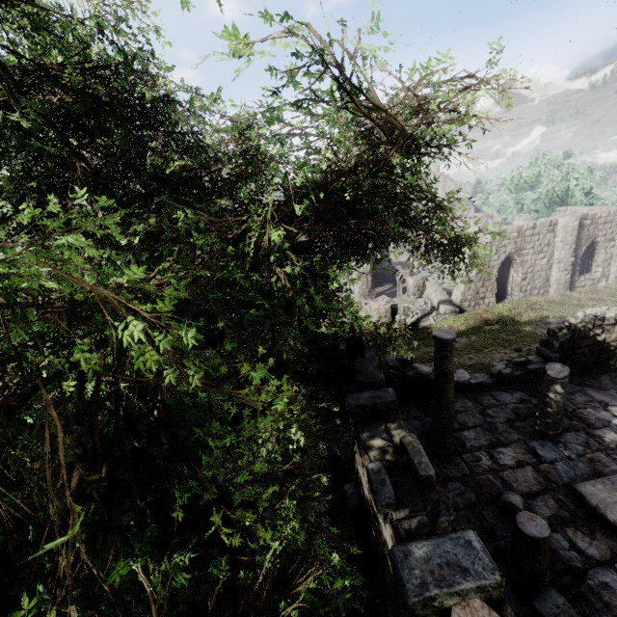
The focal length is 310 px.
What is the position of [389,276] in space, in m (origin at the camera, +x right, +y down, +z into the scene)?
(8.73, -3.46, 33.06)

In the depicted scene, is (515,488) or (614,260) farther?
(614,260)

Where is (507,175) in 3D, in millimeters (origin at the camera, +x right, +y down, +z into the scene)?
(27385, -18235, 42438)

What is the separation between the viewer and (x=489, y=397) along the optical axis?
1159 cm

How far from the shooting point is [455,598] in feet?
8.04

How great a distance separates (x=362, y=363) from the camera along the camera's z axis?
5.88 m

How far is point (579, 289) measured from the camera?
2409 cm

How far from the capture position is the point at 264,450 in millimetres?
4668

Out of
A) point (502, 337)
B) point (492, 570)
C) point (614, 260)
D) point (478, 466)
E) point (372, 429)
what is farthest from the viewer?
point (614, 260)

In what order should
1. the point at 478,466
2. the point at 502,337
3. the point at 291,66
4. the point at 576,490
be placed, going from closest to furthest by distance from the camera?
the point at 291,66 < the point at 576,490 < the point at 478,466 < the point at 502,337

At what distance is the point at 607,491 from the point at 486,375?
535 cm

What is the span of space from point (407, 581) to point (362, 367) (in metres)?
3.45

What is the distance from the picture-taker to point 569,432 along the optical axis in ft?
31.4

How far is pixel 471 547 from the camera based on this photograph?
273 centimetres

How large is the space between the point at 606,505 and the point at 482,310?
17717 mm

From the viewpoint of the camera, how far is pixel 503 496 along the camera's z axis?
25.4ft

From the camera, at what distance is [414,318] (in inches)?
923

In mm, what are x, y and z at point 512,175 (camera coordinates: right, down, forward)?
(28007, -18208, 42375)

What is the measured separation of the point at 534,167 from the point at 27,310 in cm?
5493

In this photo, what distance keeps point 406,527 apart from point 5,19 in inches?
325

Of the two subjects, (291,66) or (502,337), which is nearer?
(291,66)

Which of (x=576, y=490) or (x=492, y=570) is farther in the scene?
(x=576, y=490)

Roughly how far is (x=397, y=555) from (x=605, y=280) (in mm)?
31920
